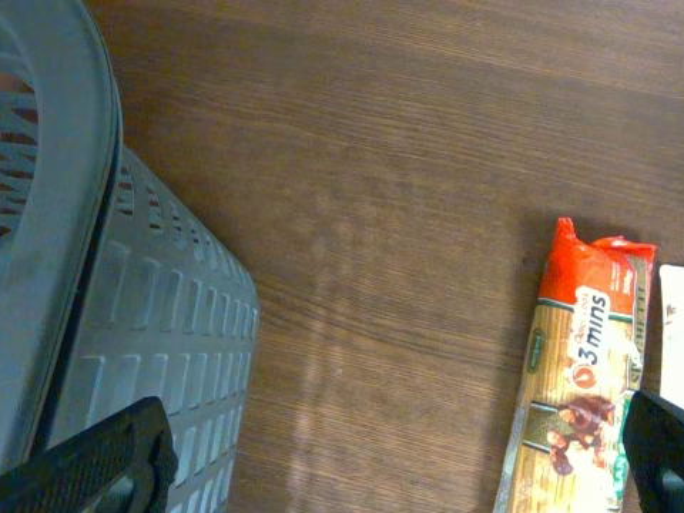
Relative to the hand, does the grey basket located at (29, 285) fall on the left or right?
left

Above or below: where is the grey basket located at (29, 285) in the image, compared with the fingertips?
above

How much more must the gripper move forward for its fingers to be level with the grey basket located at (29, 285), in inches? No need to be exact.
1 in

